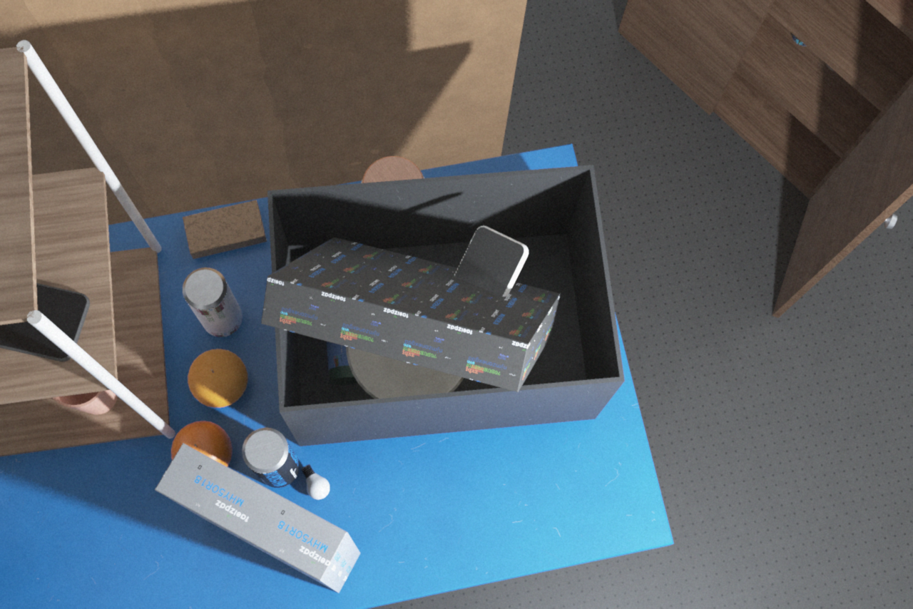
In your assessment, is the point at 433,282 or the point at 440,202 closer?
the point at 433,282

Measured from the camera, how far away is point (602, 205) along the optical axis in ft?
8.035

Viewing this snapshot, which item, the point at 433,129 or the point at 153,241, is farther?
the point at 433,129

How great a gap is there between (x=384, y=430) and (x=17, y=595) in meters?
0.488

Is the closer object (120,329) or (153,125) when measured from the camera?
(120,329)

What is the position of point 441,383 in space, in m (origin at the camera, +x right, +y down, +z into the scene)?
(-0.018, 0.098, 1.409)

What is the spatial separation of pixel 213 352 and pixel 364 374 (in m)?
0.191

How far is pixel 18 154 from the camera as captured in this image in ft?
3.186

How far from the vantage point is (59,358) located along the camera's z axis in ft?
3.868

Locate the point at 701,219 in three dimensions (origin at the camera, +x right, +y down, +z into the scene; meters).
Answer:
(0.529, -0.183, 2.447)

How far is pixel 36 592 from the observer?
54.25 inches

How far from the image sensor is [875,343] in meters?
2.379

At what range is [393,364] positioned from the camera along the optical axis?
4.695ft

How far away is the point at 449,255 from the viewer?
1.517 meters

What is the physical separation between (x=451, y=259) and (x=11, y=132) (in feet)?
2.179

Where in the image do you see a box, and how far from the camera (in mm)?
(224, 229), 1497 mm

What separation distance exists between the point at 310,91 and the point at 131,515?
0.799 m

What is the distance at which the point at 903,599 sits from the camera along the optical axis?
222.8 cm
